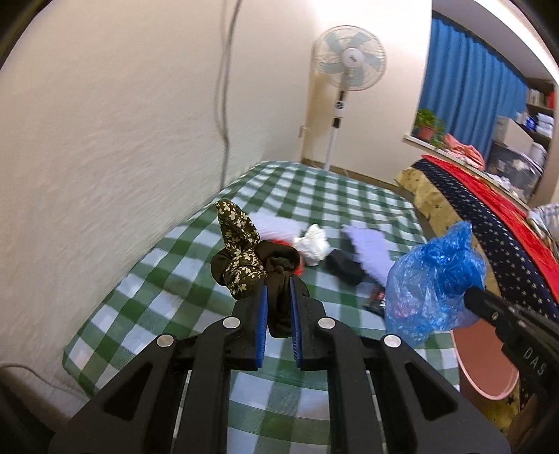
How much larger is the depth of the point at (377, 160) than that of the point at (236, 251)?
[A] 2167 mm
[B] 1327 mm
B
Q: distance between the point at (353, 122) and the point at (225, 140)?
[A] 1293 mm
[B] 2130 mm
A
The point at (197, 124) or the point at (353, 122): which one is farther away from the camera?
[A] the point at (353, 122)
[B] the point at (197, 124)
A
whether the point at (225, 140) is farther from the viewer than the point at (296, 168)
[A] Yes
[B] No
B
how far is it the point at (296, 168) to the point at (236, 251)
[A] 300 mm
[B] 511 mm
B
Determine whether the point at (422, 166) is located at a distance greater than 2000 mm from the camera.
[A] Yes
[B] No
B
